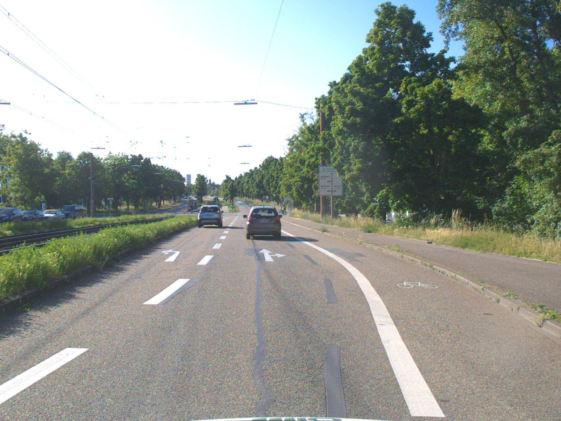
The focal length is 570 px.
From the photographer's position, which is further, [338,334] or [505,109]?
[505,109]

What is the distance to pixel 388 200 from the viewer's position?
117 feet

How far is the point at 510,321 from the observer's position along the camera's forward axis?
792 cm

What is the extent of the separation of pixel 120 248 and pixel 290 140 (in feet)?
197

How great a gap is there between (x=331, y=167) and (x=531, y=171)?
106 ft

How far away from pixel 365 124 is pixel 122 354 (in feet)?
81.6

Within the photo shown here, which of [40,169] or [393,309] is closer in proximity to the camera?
[393,309]

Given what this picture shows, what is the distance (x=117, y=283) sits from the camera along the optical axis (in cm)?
1136

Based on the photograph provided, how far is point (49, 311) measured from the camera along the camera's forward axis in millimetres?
8489

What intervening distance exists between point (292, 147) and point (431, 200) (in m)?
44.2

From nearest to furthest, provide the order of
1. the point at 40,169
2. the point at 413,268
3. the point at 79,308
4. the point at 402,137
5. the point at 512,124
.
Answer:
1. the point at 79,308
2. the point at 413,268
3. the point at 402,137
4. the point at 512,124
5. the point at 40,169

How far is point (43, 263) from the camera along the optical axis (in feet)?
33.3

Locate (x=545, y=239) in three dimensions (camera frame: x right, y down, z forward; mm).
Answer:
(7535, 788, 16308)

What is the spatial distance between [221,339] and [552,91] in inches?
1247

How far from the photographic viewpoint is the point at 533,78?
3540 cm

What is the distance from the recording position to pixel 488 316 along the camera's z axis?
8.23 m

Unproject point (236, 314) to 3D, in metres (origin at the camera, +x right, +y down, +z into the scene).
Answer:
(-0.64, 1.44, 8.23)

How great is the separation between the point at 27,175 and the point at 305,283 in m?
64.4

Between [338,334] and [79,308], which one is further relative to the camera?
[79,308]

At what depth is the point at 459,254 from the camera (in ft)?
53.9

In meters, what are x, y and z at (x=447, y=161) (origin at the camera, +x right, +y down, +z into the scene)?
(8.15, -2.28, 27.81)

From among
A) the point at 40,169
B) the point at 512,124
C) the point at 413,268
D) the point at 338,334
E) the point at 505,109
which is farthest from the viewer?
the point at 40,169

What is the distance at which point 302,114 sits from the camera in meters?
73.7
